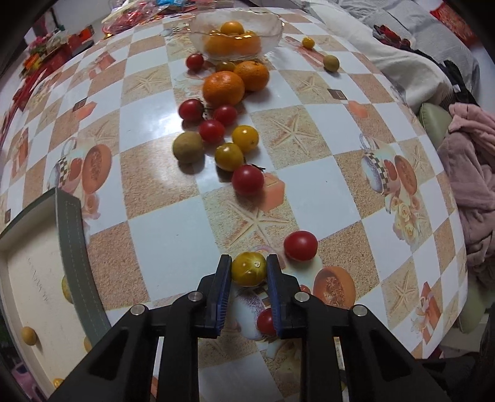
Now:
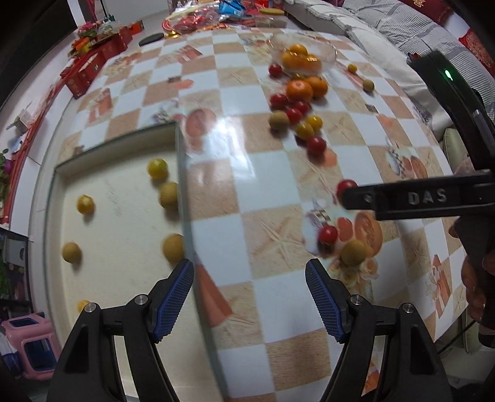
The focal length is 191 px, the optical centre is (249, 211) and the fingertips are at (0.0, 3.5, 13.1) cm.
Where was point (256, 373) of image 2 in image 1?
out of view
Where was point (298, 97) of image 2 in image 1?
[221, 99]
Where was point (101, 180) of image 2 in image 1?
[25, 258]
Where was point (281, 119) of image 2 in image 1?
[184, 147]
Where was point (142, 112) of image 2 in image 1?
[47, 160]
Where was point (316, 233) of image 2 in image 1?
[256, 314]
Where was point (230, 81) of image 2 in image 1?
[135, 93]
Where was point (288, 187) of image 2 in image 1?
[207, 259]
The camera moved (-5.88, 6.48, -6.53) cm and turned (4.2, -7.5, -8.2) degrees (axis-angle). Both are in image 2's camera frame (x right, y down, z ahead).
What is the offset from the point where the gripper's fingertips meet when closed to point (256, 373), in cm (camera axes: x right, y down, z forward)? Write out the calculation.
Match in image 1: out of view, so can't triangulate
Depth ~ 13.9 cm
Right of the camera ~ 0.7 cm
Down from the camera ~ 16.1 cm
From the fingertips = (right, down, depth) - fingertips = (0.7, 16.1, 13.9) - (0.0, 3.5, 13.1) = (0.7, 12.6, 0.8) cm
If I closed now, would that point be between the fingertips? no
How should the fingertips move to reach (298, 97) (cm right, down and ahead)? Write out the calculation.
Match in image 1: (221, 99)
Lens distortion: too large to triangulate
Depth ~ 21.8 cm
Right of the camera ~ 6.5 cm
Down from the camera ~ -15.2 cm
From the fingertips = (right, down, depth) - fingertips = (6.5, -15.2, 21.8) - (0.0, 3.5, 13.1) = (6.5, -18.7, 8.7) cm
If I closed now, would that point be between the fingertips? no
